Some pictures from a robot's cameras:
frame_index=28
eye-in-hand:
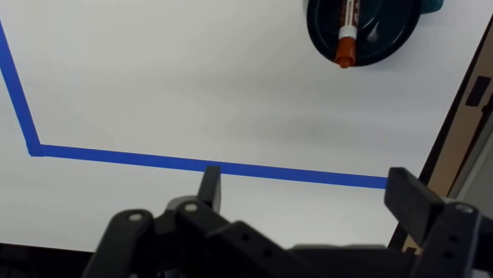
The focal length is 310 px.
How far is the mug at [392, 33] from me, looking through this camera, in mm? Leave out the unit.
305
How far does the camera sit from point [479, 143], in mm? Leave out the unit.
1160
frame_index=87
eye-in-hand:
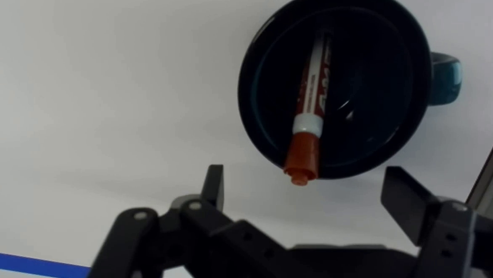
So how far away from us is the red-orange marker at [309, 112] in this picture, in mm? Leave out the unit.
179
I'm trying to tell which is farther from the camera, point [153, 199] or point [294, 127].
point [153, 199]
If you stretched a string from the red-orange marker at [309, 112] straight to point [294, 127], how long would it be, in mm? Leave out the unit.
12
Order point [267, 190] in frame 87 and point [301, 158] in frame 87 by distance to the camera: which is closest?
point [301, 158] in frame 87
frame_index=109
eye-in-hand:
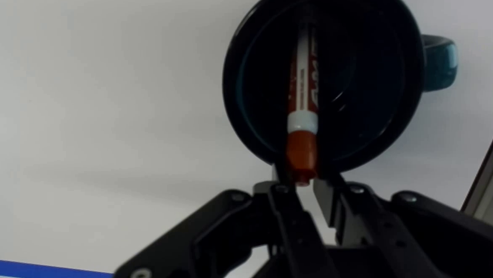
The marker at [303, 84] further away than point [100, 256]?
no
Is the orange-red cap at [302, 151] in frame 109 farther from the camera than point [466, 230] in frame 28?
yes
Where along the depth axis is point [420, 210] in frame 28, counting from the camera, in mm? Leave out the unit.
129
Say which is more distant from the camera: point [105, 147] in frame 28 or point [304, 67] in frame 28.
point [105, 147] in frame 28
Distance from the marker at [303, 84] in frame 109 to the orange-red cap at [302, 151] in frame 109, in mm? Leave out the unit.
40
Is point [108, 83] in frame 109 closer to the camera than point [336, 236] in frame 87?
yes
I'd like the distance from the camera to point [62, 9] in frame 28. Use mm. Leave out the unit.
389
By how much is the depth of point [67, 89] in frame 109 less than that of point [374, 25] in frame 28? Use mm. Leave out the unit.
89
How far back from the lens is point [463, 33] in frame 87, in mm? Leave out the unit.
234
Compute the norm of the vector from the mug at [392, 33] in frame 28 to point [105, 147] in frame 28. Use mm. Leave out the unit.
436
